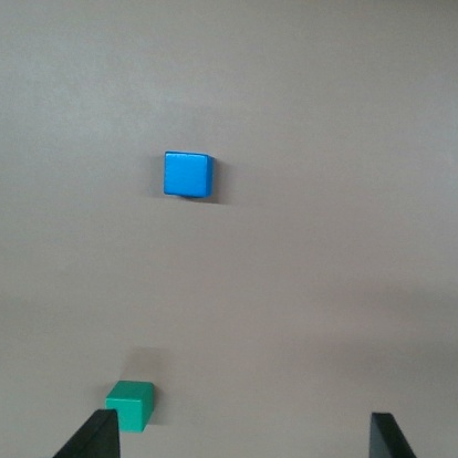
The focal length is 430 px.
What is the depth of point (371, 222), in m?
0.561
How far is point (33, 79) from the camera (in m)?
0.520
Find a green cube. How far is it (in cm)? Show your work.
Position in the image: (131, 397)
Opposite edges: (129, 381), (129, 430)
Size in pixels = 430 - 381 = 49 px
Physical size ≈ 6.6 cm
Depth = focal length * physical size / size in pixels = 430 * 6.6 / 49 = 57.9 cm
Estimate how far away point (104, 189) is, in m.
0.549
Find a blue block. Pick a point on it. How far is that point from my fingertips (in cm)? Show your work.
Where the fingertips would meet: at (248, 423), depth ≈ 16.4 cm
Blue block: at (187, 170), depth ≈ 49.8 cm
Forward = object depth - fingertip depth = 49.8 - 16.4 = 33.4 cm
Right of the fingertips ≈ -9.4 cm
Down from the fingertips ≈ -17.2 cm
Straight-line distance = sqrt(forward^2 + right^2 + down^2) = sqrt(33.4^2 + (-9.4)^2 + (-17.2)^2) = 38.7 cm
